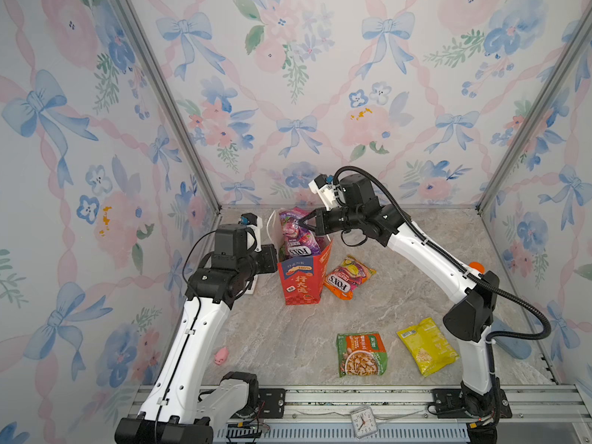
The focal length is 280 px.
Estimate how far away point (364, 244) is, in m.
0.70
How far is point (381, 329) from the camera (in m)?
0.89
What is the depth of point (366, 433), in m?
0.70
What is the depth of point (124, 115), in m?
0.78
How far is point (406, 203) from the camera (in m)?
1.26
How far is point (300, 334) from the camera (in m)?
0.88
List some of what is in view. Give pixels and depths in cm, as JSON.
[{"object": "green orange noodle packet", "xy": [360, 354], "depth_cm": 83.3}, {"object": "small white clock", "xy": [365, 424], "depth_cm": 70.8}, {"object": "pink toy pig", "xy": [220, 357], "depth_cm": 81.2}]
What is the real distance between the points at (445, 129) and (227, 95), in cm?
75.3
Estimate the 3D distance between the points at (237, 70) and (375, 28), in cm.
42.4
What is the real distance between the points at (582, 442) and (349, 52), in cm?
122.3
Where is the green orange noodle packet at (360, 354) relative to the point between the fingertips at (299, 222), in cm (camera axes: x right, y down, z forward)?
17.1, 39.1, 8.6
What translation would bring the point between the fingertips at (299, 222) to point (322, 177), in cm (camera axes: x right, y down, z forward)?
6.3, -10.9, -5.9
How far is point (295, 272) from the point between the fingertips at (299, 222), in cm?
15.0
